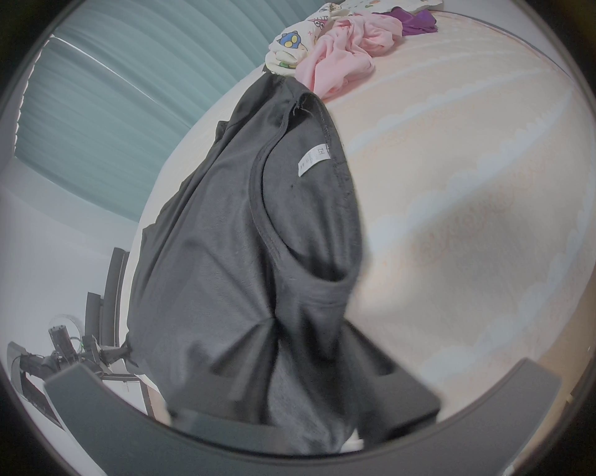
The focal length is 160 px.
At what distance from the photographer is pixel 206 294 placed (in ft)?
0.526

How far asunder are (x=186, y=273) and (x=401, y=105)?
305 millimetres

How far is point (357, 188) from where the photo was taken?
96 mm

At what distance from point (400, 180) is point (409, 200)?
0.015m

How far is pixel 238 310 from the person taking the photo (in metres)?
0.138

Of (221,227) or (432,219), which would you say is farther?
(221,227)

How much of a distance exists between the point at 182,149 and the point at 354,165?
2.795ft

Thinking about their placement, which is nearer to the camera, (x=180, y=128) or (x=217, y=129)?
(x=217, y=129)

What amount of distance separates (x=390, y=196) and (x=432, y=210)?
25 mm

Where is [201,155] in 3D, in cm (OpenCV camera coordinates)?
(-22.8, -19.5, 32.1)

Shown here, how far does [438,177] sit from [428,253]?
0.046 meters

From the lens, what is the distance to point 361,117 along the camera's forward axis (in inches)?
4.54

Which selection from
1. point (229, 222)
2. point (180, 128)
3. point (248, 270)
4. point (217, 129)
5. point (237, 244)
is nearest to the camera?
point (248, 270)

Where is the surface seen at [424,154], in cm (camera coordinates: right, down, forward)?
(8.1, -5.3, 7.8)

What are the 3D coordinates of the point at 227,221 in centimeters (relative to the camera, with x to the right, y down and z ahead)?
(-8.6, -2.0, 18.7)

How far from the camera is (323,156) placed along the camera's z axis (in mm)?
118

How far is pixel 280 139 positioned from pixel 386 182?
0.479 feet

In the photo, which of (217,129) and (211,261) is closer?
(211,261)

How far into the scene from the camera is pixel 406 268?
0.224ft

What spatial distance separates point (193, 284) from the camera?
17.7cm

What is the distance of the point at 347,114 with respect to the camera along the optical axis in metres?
0.125

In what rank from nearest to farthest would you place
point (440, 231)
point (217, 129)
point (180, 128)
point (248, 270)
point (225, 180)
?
point (440, 231) < point (248, 270) < point (225, 180) < point (217, 129) < point (180, 128)

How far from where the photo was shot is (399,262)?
0.071m
